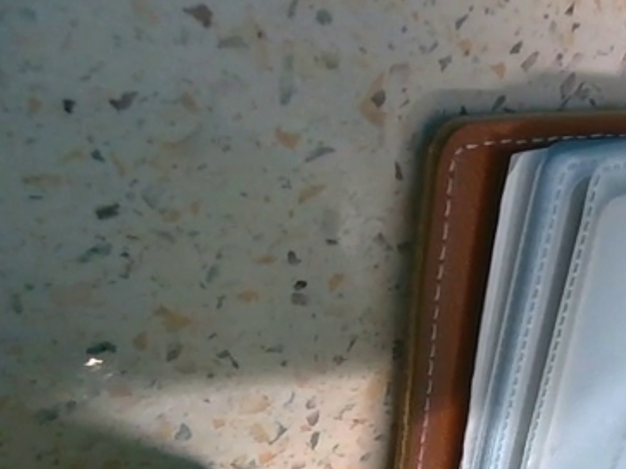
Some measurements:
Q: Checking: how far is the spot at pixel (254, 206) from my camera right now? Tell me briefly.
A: About 7.8 centimeters from the camera.
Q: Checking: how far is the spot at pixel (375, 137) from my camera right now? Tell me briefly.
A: About 8.2 centimeters from the camera.
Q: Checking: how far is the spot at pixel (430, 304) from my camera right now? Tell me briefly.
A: About 9.1 centimeters from the camera.
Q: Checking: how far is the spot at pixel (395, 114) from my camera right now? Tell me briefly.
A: About 8.2 centimeters from the camera.
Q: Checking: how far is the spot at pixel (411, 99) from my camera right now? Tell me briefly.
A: About 8.3 centimeters from the camera.
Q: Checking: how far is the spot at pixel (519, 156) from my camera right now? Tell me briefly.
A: About 8.4 centimeters from the camera.
